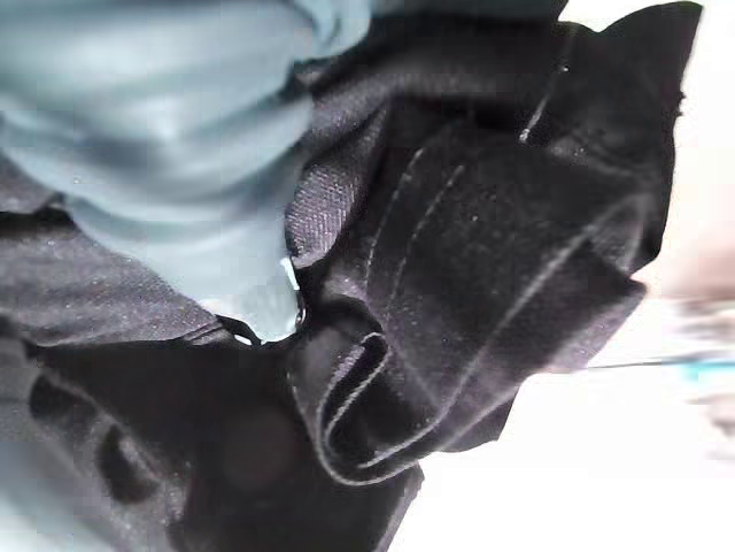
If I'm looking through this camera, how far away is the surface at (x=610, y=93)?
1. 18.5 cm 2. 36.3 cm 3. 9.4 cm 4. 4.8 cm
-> 3
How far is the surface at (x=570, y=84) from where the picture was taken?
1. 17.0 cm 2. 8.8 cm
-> 2
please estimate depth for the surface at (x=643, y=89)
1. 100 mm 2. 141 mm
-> 1
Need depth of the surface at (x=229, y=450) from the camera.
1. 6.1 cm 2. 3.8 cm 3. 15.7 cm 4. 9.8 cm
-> 4
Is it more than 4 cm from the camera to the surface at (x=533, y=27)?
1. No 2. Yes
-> 2
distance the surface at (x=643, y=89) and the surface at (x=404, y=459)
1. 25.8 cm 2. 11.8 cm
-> 2
